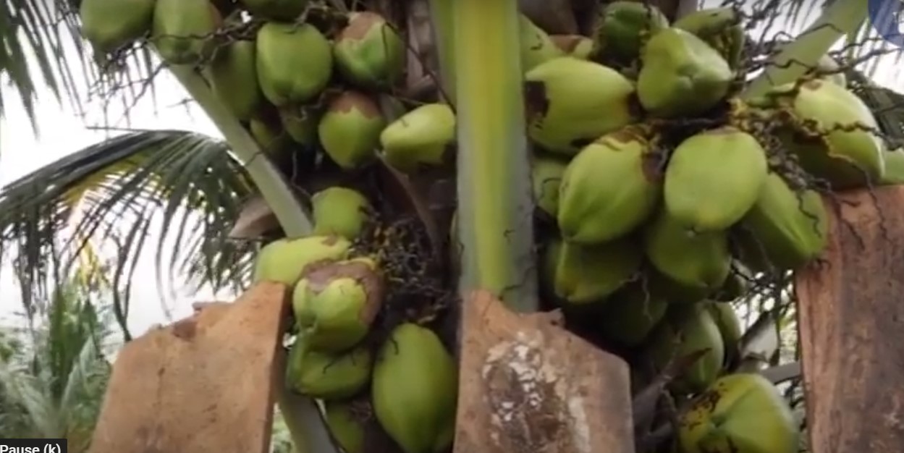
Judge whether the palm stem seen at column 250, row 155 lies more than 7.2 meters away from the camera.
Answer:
no
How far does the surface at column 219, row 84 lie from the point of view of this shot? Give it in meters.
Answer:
Roughly 3.65 meters.
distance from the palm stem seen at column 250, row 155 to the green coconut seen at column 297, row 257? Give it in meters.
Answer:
0.41 meters or so.
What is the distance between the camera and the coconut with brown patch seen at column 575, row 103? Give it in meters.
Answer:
Somewhere near 3.22 meters.
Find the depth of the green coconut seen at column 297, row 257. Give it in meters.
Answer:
It's 3.41 meters away.
